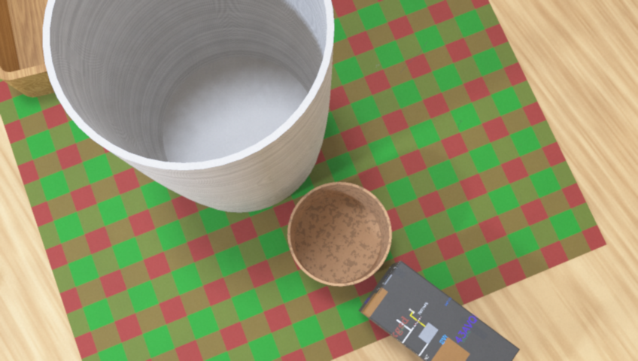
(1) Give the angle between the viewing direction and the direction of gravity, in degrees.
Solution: 10
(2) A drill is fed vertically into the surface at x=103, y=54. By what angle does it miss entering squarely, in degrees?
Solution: 89
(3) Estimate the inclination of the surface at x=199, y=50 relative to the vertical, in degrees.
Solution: 4
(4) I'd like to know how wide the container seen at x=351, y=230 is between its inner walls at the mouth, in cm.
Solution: 6
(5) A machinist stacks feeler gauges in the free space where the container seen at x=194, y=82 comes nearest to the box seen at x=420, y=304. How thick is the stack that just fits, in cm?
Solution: 8
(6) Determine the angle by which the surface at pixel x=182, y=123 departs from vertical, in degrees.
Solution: 90
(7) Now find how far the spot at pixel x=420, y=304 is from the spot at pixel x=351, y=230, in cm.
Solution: 8
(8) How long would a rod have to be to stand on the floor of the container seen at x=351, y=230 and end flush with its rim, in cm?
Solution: 4
